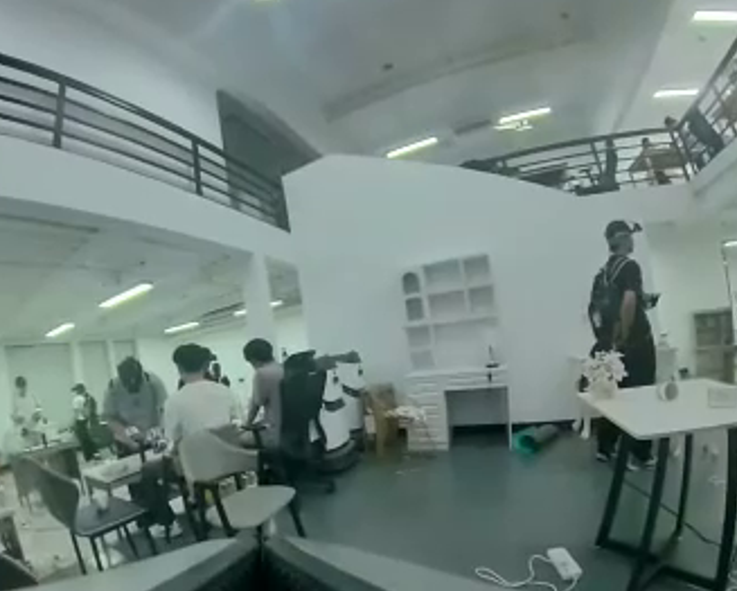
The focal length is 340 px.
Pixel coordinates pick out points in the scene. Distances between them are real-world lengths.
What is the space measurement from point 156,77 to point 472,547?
5.312m

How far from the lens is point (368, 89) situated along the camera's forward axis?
6966mm

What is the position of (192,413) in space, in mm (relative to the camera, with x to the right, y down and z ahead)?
(-1051, 710, 1792)

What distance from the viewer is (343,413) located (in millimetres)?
3440

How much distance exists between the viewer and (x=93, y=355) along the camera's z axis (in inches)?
198.20

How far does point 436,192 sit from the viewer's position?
4.278 m

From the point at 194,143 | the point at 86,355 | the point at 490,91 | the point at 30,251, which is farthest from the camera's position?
the point at 490,91

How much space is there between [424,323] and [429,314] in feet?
0.386

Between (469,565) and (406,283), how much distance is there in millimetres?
3077

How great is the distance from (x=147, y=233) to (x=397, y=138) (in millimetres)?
7376

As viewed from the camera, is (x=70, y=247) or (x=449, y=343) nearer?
(x=70, y=247)

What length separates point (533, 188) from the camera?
4018 mm

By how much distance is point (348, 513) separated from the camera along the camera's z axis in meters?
2.244

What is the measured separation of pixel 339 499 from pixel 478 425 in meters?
2.212

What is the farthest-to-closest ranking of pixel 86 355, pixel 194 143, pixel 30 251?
pixel 86 355 → pixel 194 143 → pixel 30 251

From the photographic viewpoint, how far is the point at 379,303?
14.215ft

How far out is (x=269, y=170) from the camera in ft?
22.798

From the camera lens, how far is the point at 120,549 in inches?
61.38

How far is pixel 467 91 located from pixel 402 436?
7062 millimetres

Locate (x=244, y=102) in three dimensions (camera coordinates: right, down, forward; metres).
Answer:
(-1.751, -3.121, 4.965)

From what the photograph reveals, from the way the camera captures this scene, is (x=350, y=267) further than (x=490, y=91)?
No

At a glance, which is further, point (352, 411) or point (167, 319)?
point (167, 319)

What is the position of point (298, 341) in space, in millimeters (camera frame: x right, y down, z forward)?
(-1543, 1023, 7554)
